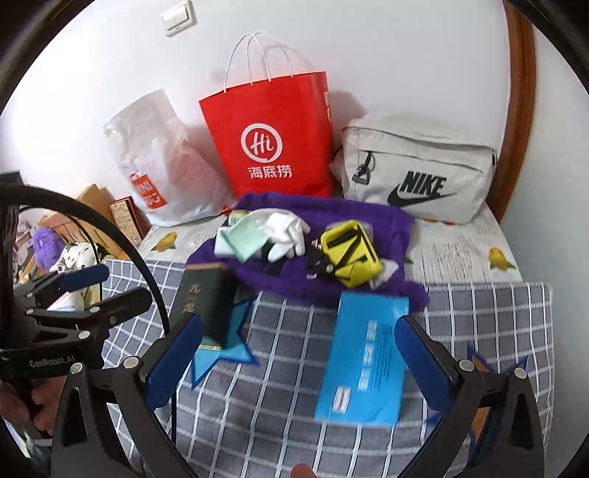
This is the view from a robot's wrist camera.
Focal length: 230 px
From where this photo was taken, how far away is point [290, 262]? Roughly is fine. Use a full sentence. Answer: Judging by eye, point [290, 262] is 15 inches from the camera.
From where this photo was taken, how far away is point [158, 103]? Roughly is fine. Use a full sentence. Answer: Judging by eye, point [158, 103] is 12 inches from the camera.
From where this photo was taken, how far away is point [233, 194]? Roughly is fine. Use a full sentence. Answer: Judging by eye, point [233, 194] is 22 inches from the camera.
From where this photo was taken, how far away is point [120, 186]? Roughly is fine. Use a full sentence. Answer: Judging by eye, point [120, 186] is 27 inches from the camera.
From where this photo was taken, how far away is point [402, 203]? Roughly is fine. Use a full sentence. Answer: Judging by eye, point [402, 203] is 16 inches from the camera.
From where this photo was taken, how far away is point [189, 236]? Roughly is fine. Use a full sentence. Answer: Judging by eye, point [189, 236] is 19 inches from the camera.
